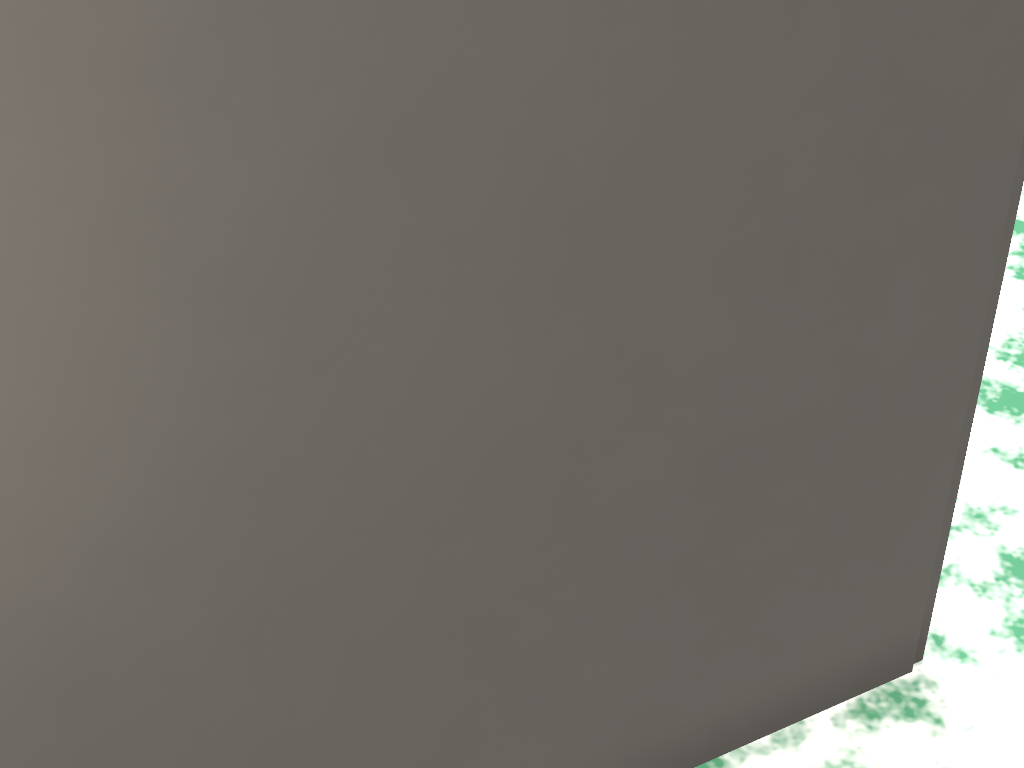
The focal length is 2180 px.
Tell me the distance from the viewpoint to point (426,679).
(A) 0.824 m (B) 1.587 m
A
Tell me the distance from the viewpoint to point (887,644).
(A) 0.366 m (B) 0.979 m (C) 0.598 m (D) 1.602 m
B
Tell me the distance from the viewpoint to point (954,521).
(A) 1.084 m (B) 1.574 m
A
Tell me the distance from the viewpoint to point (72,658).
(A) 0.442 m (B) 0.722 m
B
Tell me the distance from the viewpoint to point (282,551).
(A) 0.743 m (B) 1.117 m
A
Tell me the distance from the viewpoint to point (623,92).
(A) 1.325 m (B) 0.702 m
B
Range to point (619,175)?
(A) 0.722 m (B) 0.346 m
A
